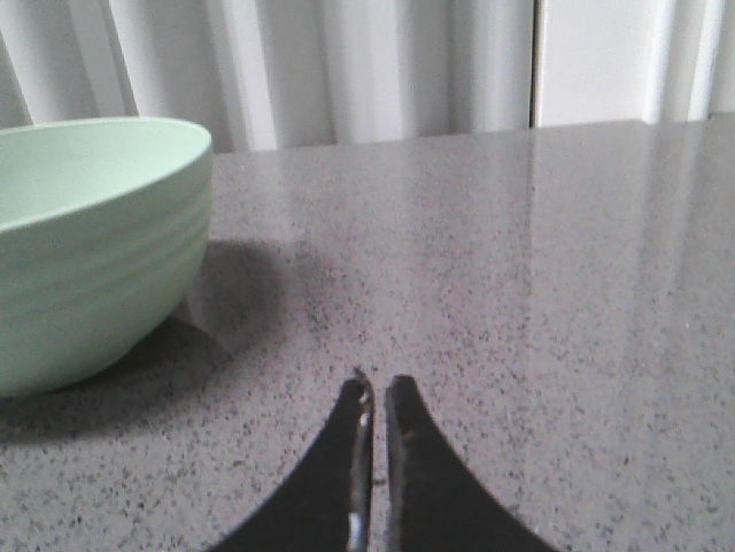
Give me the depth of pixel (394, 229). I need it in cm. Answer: Approximately 41.2 centimeters.
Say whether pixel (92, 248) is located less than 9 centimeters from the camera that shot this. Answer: Nope.
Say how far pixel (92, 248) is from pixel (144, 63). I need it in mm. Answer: Approximately 484 millimeters.
